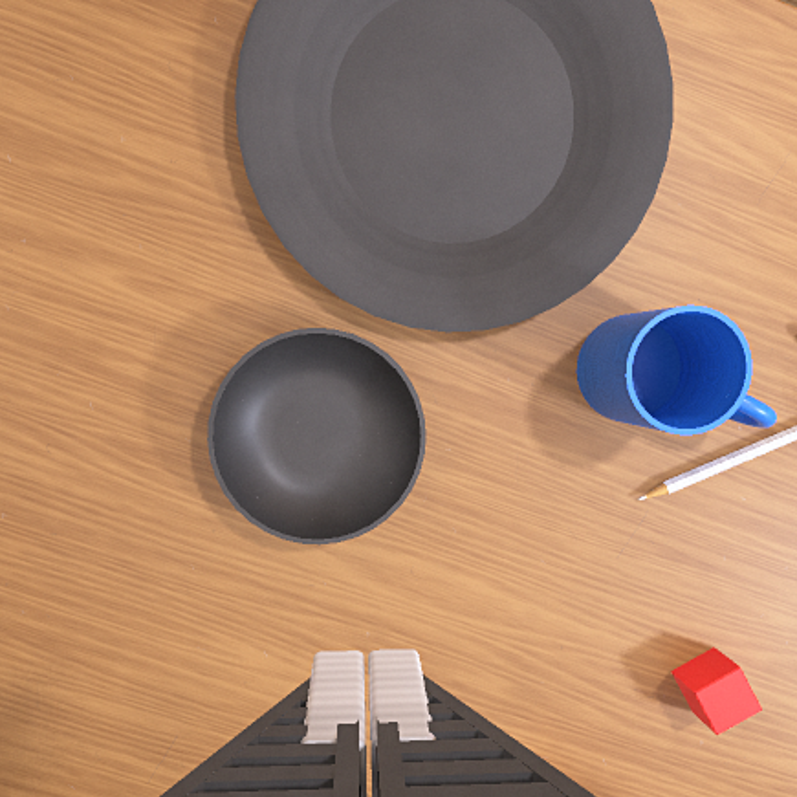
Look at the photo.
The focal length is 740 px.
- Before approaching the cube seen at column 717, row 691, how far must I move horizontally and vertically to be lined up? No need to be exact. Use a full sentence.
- You point straight at the cube seen at column 717, row 691 after moving 22 centimeters to the right and 15 centimeters down.
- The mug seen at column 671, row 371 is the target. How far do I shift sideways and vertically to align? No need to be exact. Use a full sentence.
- In the wrist camera view, aligning the jaws with the mug seen at column 671, row 371 takes a move of 19 centimeters to the right and 5 centimeters up.
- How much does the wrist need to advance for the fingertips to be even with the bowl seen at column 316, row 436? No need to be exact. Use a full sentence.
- The approach-axis offset between the TCP and the bowl seen at column 316, row 436 is 32 centimeters.
